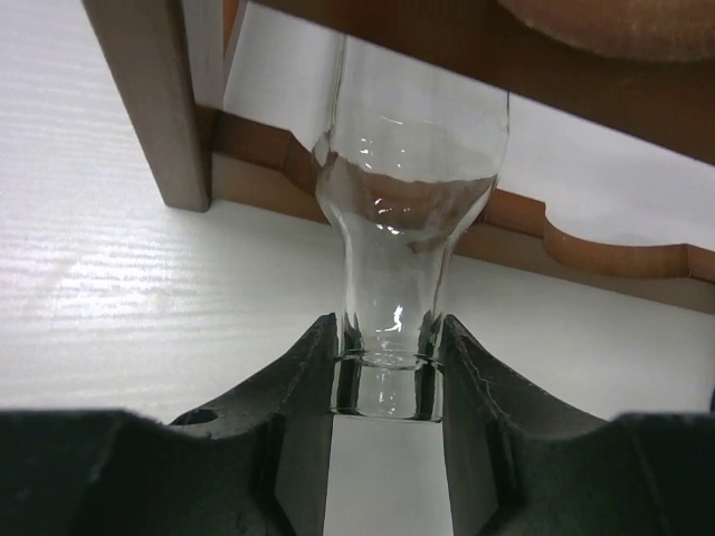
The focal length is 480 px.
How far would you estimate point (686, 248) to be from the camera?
0.191 meters

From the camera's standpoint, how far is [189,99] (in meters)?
0.105

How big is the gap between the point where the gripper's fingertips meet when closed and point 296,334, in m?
0.048

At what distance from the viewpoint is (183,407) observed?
17.0cm

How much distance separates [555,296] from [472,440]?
0.505 ft

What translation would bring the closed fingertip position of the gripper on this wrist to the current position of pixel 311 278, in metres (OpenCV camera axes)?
(-0.027, -0.013, 0.040)

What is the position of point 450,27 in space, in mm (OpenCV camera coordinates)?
(15, -38, 75)

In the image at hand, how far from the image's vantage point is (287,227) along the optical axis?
0.624ft

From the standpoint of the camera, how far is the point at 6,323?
162 mm

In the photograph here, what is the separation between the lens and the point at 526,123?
0.751 ft

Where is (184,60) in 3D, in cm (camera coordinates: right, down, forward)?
(-3.2, -3.8, 9.1)

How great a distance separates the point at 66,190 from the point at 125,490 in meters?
0.165

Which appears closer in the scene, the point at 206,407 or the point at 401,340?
the point at 206,407

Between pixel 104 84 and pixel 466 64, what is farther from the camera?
pixel 104 84

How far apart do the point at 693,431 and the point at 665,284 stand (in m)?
0.203

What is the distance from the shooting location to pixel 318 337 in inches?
4.75

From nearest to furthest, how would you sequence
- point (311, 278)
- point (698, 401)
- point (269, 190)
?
point (269, 190) → point (311, 278) → point (698, 401)

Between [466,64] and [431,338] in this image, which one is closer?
[466,64]

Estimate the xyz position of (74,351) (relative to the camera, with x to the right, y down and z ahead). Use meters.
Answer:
(-0.093, 0.027, 0.165)

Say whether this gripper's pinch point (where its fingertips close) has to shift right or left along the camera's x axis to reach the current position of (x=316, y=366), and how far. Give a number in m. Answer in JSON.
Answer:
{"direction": "left", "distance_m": 0.018}

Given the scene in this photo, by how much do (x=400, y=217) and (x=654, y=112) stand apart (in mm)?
68

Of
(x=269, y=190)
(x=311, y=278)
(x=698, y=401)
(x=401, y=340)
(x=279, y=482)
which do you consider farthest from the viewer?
(x=698, y=401)

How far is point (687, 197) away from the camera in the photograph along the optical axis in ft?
0.819

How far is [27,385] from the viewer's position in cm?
16.0

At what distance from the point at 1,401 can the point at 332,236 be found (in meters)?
0.120

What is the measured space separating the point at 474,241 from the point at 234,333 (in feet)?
0.318

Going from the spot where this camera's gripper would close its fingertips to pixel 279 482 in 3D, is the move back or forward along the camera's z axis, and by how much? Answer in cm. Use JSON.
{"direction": "back", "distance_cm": 8.2}
